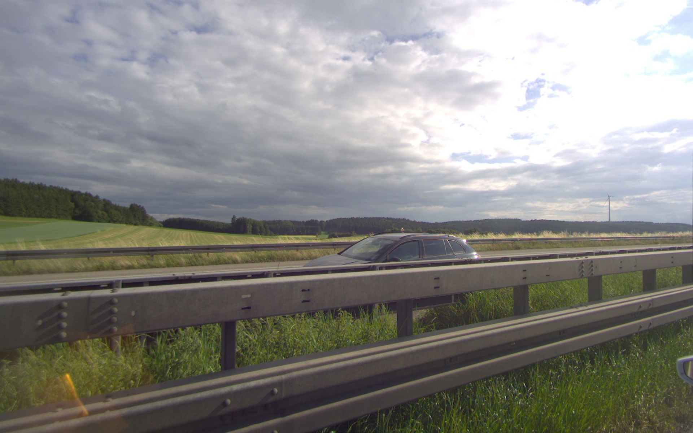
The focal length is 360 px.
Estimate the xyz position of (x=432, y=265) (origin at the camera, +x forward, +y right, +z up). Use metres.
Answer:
(5.34, 1.25, -0.67)

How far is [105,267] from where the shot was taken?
12544 mm

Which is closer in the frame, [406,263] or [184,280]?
[406,263]

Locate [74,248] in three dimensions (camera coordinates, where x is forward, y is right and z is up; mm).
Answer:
(12443, -9600, -997)

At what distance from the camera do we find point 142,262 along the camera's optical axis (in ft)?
43.7

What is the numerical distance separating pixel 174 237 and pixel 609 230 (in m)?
35.5

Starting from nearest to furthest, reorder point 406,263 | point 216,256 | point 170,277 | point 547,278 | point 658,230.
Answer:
1. point 547,278
2. point 406,263
3. point 170,277
4. point 216,256
5. point 658,230

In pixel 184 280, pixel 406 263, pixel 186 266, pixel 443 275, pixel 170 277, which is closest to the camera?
pixel 406 263

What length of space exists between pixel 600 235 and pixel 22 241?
3783 cm

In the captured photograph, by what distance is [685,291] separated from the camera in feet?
13.9

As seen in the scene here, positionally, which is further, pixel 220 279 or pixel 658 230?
pixel 658 230

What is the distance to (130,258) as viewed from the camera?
1318 centimetres

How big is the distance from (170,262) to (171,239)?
4.97ft

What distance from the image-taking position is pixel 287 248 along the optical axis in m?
16.6

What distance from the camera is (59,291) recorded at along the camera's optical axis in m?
8.14

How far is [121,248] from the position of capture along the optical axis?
13.2 meters

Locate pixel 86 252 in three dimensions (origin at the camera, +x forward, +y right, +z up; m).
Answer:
(12.64, -9.36, -1.15)

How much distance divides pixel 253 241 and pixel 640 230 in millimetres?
38359

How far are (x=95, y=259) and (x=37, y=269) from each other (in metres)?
1.60

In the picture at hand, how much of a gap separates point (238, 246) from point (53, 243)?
642 centimetres

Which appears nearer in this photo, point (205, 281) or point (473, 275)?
point (473, 275)

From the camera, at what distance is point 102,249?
12.9m

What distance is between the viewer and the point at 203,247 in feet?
47.9
